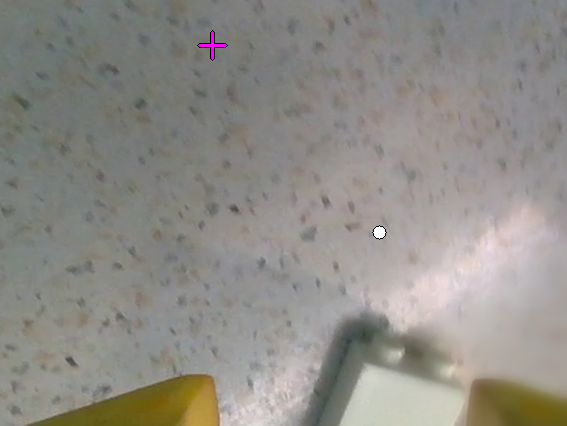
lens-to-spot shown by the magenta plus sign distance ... 143 mm
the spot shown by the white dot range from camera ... 158 mm
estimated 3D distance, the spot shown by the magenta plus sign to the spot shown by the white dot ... 66 mm
